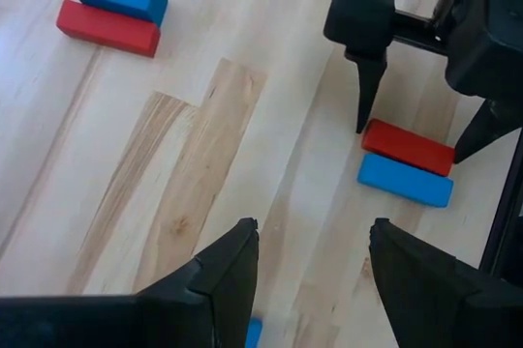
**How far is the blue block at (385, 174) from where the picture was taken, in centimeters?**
Roughly 25.6 cm.

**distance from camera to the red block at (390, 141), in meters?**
Roughly 0.261 m.

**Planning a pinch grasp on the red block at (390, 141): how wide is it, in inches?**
Roughly 1.0 in.

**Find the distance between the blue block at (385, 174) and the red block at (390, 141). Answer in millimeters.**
Roughly 28 mm.

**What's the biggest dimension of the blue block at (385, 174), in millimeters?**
Roughly 77 mm.

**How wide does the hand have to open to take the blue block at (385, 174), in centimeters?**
Roughly 2.5 cm.

